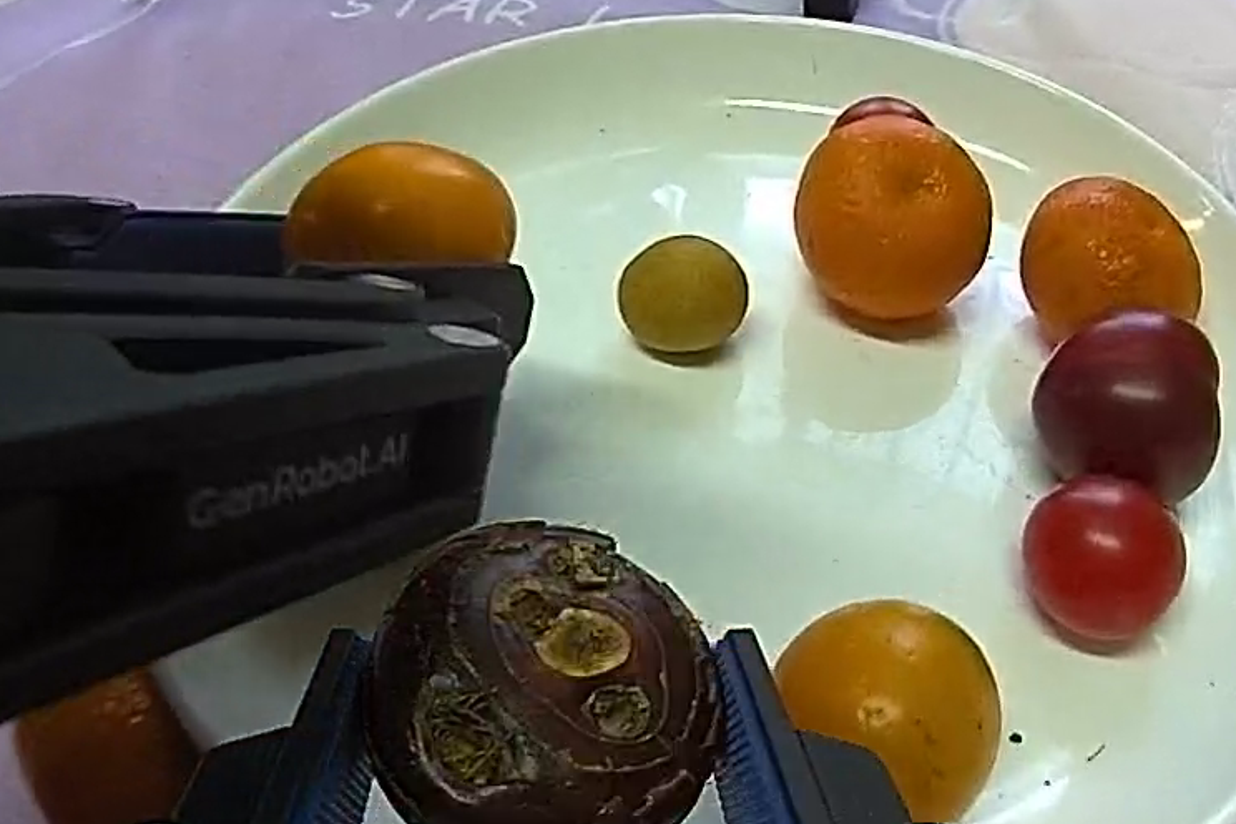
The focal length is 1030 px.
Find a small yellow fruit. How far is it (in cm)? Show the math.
Pixel: (683, 298)
Opposite edges: (618, 294), (748, 294)
Apparent size = 748 - 618 = 130 px
Physical size: about 2.8 cm
Distance from the camera = focal length * physical size / apparent size = 1030 * 2.8 / 130 = 22.2 cm
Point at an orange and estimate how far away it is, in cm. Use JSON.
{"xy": [894, 200], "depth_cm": 20.6}
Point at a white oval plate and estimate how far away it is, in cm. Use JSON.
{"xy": [784, 477], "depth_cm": 20.1}
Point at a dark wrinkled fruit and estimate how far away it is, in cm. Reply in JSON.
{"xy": [544, 710], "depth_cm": 10.1}
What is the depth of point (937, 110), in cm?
25.9
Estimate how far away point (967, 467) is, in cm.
19.6
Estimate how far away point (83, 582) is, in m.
0.06
